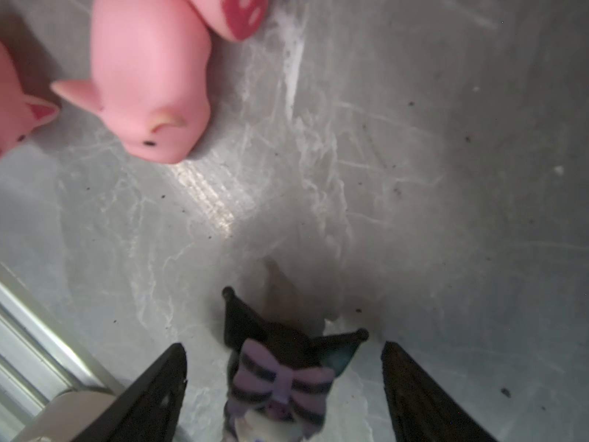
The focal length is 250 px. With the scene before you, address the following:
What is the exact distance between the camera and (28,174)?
0.325ft

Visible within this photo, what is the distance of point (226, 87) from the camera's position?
8.3 centimetres

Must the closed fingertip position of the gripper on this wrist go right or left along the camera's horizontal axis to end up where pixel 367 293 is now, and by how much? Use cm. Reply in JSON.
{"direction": "right", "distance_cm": 3.4}

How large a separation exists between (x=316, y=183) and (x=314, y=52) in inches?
1.55

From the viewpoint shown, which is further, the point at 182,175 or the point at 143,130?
the point at 182,175

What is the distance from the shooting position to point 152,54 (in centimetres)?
6.0

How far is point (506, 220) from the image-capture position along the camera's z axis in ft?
0.287

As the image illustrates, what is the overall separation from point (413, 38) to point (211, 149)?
0.073 m

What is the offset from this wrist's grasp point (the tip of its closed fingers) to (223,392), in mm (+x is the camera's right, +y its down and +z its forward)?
(-29, 30, 26)

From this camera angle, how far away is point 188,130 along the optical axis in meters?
0.073

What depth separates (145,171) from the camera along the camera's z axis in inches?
3.70

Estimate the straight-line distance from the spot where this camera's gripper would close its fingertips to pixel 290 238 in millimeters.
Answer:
42

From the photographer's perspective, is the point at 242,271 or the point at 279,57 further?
the point at 242,271

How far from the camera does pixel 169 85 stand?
0.064 meters

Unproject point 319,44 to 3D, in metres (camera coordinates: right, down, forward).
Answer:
(0.008, -0.052, 0.077)

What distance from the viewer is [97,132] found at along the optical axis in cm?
9.1

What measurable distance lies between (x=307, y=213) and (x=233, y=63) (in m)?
0.055

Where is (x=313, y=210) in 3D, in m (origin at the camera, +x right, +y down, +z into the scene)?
(0.007, -0.004, 0.092)

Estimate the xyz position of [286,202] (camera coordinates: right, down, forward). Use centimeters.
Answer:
(-0.3, -0.7, 9.2)

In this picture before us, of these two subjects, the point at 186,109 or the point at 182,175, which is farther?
the point at 182,175

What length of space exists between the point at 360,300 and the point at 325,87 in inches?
2.94

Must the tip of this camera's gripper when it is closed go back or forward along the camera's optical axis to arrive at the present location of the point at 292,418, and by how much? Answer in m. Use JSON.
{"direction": "back", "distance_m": 0.019}

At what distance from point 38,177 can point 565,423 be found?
236 millimetres

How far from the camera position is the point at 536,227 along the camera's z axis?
0.087 meters

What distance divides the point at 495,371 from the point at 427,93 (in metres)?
0.104
